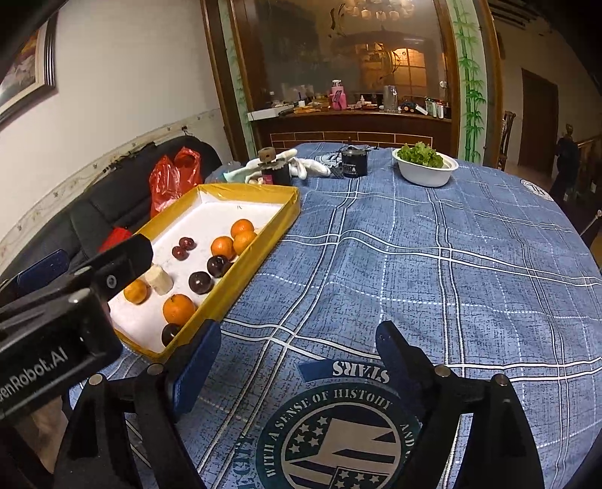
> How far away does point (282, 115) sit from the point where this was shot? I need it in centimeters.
115.6 centimeters.
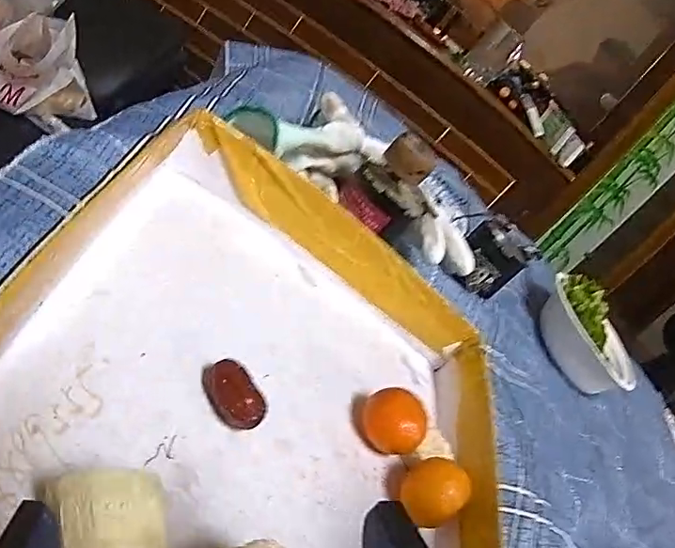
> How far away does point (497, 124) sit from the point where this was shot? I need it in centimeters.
122.0 centimeters.
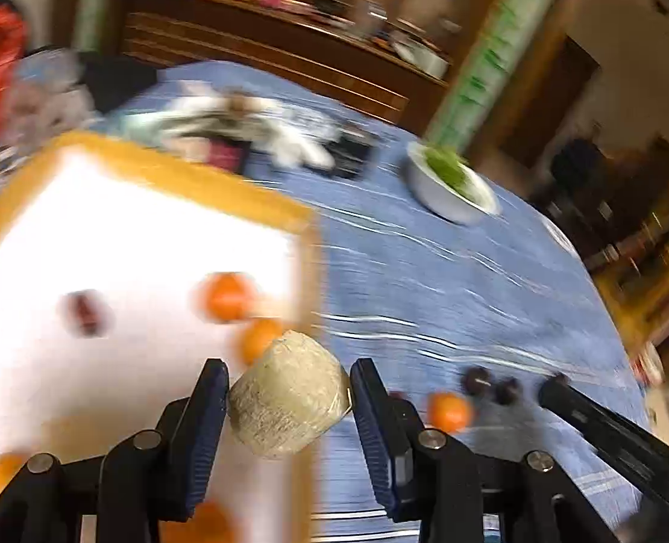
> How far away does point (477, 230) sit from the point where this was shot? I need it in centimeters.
52.9 centimeters.
